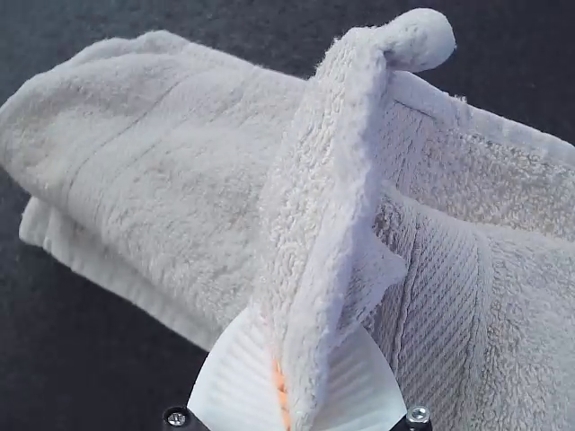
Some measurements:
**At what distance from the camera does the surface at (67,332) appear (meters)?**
0.224 m

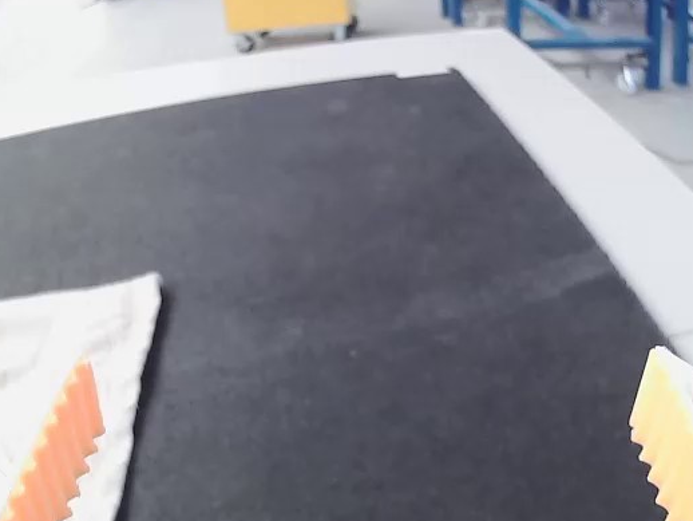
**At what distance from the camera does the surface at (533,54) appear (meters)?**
0.983 m

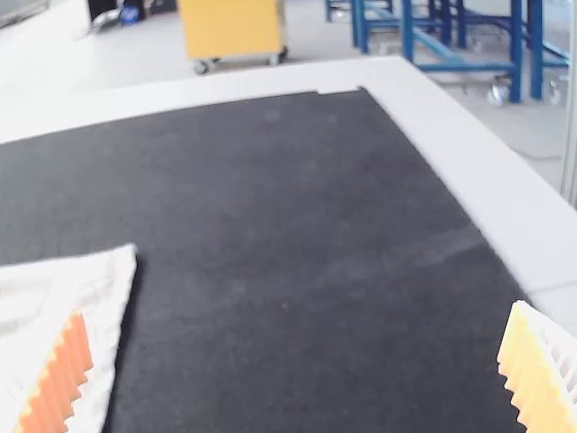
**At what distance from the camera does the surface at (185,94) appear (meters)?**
0.997 m

